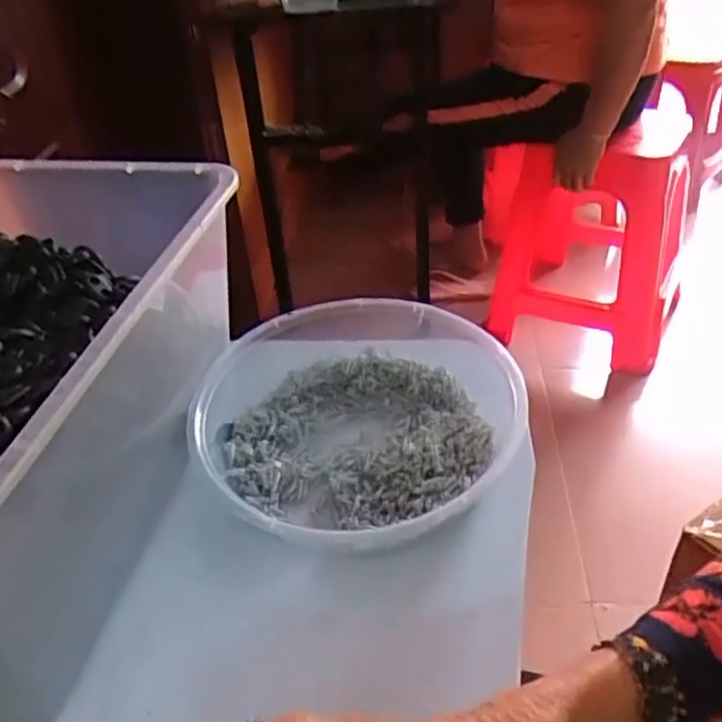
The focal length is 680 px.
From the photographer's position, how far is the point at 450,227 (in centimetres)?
197.5

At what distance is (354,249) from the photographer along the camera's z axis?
180.5 cm

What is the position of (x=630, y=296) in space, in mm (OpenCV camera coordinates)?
(606, -144, 1533)

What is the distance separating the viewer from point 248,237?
168.0 cm

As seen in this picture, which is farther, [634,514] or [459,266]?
[459,266]

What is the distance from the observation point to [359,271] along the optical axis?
183.1cm

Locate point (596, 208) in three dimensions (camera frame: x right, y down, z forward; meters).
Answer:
(0.678, -0.438, 1.959)

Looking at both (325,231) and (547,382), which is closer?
(547,382)

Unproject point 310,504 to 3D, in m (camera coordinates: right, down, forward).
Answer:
(-0.028, 0.080, 0.380)

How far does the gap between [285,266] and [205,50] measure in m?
0.582

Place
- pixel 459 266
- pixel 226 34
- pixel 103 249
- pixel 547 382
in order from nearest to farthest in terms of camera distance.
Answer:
pixel 103 249, pixel 226 34, pixel 547 382, pixel 459 266

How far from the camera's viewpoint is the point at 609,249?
1839 mm

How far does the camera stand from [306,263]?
176.5 cm

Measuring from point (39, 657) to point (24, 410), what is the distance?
0.391 ft

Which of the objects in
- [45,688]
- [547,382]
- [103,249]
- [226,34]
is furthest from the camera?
[547,382]

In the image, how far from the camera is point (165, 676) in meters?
0.312

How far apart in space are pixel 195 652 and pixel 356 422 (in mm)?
164

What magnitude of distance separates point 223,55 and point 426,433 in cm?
115.8

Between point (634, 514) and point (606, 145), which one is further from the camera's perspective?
point (634, 514)

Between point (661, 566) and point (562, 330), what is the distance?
1.952 ft

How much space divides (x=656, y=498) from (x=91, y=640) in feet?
4.976

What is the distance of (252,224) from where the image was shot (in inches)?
64.93

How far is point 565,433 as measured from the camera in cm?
155.1
